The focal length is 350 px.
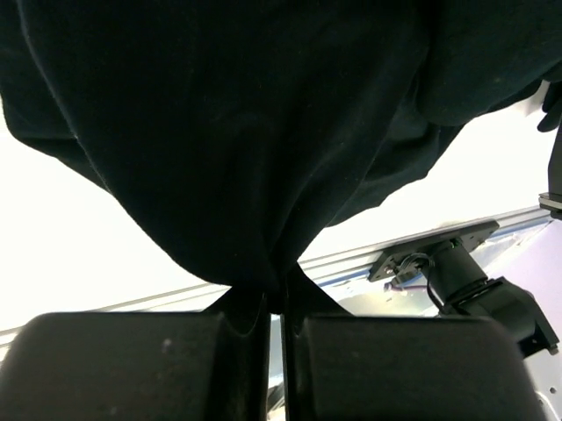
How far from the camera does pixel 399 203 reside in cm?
31.7

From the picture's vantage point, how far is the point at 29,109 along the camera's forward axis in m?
0.124

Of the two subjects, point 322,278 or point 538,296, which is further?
point 538,296

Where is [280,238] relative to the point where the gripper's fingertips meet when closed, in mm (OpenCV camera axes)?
(3, -9, -21)

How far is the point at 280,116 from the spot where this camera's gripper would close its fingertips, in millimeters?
58

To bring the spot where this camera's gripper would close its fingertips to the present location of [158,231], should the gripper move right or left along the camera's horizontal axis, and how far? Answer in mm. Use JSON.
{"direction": "left", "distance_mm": 35}

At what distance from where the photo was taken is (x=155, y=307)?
0.972ft

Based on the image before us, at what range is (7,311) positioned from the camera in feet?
0.740

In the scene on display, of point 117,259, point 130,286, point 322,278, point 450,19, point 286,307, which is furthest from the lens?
point 322,278

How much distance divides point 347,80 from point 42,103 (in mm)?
112

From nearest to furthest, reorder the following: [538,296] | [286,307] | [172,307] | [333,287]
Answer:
1. [286,307]
2. [172,307]
3. [333,287]
4. [538,296]

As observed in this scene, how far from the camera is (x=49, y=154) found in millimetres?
143

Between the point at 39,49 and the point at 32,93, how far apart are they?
0.053 m

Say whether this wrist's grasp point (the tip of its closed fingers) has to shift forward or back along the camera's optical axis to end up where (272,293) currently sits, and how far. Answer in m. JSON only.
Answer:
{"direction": "back", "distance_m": 0.046}

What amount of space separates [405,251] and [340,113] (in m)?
0.310

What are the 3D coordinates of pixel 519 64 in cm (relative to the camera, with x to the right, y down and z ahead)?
(9.3, -5.8, 13.4)

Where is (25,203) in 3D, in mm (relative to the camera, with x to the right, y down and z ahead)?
(-124, -5, 166)

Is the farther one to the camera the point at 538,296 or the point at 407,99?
the point at 538,296

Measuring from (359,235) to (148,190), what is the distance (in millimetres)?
265

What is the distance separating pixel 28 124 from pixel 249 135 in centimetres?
8.4

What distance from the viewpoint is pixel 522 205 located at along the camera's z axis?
46.6 cm

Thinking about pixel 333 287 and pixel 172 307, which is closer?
pixel 172 307

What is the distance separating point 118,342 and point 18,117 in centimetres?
13.3

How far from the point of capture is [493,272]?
2.276 ft

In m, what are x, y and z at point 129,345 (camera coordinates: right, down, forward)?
(-0.015, 0.013, 0.033)

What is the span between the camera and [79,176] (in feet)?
0.544

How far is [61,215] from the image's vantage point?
180mm
